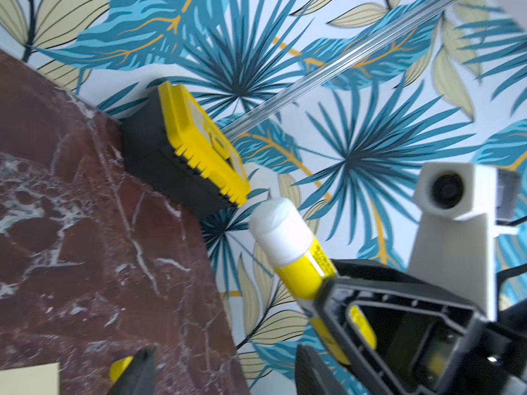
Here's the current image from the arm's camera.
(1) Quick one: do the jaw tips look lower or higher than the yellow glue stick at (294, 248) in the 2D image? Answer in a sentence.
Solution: The jaw tips are lower in the 2D image.
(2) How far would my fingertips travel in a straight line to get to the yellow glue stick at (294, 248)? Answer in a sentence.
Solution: The yellow glue stick at (294, 248) lies roughly 5 cm from the fingertips.
